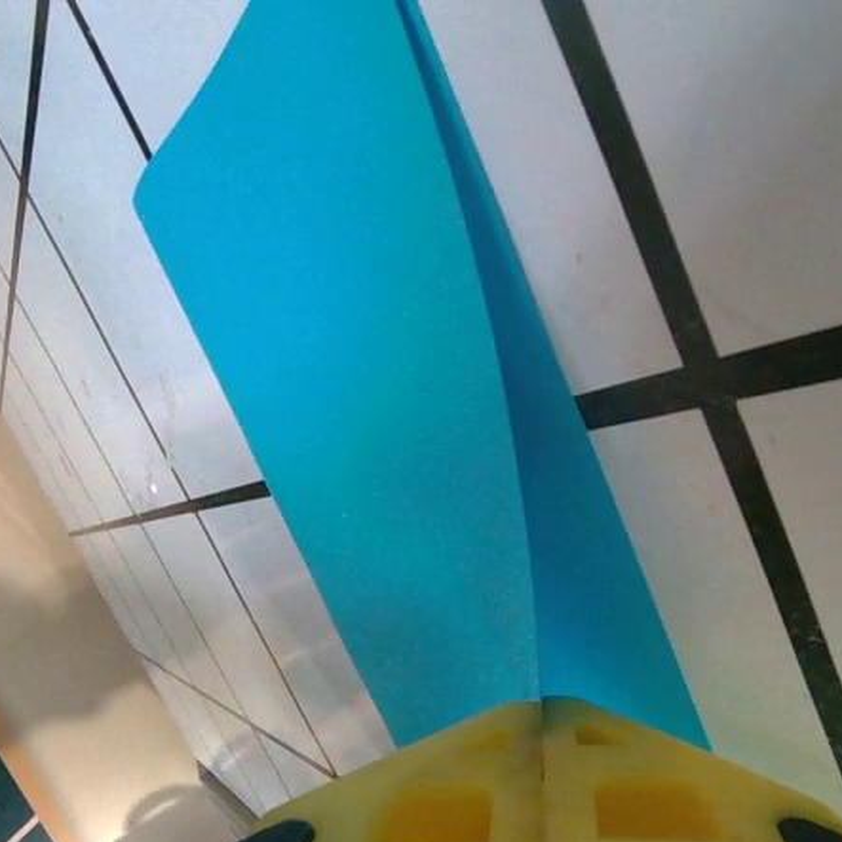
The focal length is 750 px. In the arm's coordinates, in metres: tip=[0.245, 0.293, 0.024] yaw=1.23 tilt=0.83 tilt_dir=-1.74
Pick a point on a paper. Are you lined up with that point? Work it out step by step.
Paper: at (373, 382)
Spot straight below the gripper: (605, 688)
Offset right in the image ≈ -0.041 m
Offset up in the image ≈ 0.031 m
Image right, in the arm's axes = (cos(yaw), sin(yaw)) = (cos(1.23), sin(1.23)) = (0.334, 0.942)
Image up, in the arm's axes = (-sin(yaw), cos(yaw)) = (-0.942, 0.334)
Move = offset right × image right + offset up × image up = -0.041 × (0.334, 0.942) + 0.031 × (-0.942, 0.334) = (-0.043, -0.028) m
New position = tip + move = (0.245, 0.293) + (-0.043, -0.028) = (0.202, 0.265) m
Length of the move = √((-0.043)² + (-0.028)²) = 0.051 m
Lined up (within 0.02 m)? 0.051 ≥ 0.02, so no
